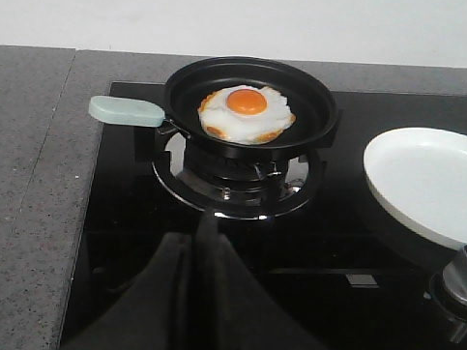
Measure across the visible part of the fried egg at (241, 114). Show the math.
Actual span ≈ 9.3 cm
Opposite edges: (198, 113), (295, 117)
Apparent span = sqrt((295 - 198)^2 + (117 - 113)^2) = 97 px
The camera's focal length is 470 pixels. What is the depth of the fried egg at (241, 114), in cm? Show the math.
Depth = focal length * actual span / apparent span = 470 * 9.3 / 97 = 45.1 cm
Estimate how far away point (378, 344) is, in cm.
34.9
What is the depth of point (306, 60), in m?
0.729
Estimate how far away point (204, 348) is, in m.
0.086
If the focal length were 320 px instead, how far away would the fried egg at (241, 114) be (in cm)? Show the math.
Depth = focal length * actual span / apparent span = 320 * 9.3 / 97 = 30.7 cm
